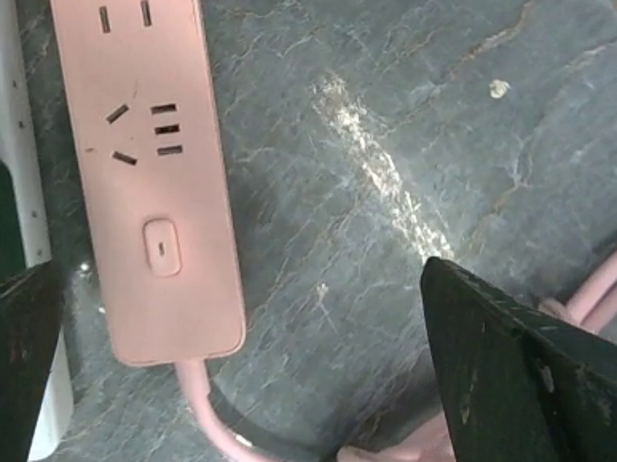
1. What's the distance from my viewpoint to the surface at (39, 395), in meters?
Roughly 0.129 meters.
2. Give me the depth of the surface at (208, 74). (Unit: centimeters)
It's 18.5 centimeters away.
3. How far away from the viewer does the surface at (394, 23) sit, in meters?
Roughly 0.222 meters from the viewpoint.
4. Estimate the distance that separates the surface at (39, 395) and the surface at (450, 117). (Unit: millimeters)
Approximately 168 millimeters.
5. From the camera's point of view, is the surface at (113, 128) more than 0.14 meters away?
yes
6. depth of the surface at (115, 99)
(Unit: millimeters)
Around 183 millimeters.
